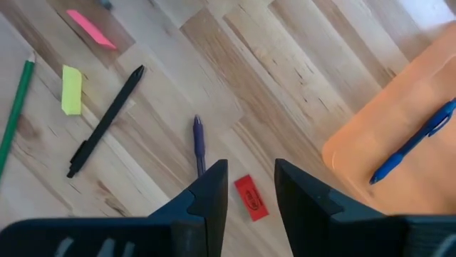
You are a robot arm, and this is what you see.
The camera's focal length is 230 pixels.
The blue pen near (408, 148) has a depth from the camera of 10.4 in.
Taking depth into account, the blue pen near (408, 148) and the purple pen near (200, 145) are 9.3 in apart.
Straight-line distance, the green pencil near (16, 118) to the yellow eraser near (72, 88): 2.9 in.
A ruler laid along the yellow eraser near (72, 88) would read about 2.0 in.
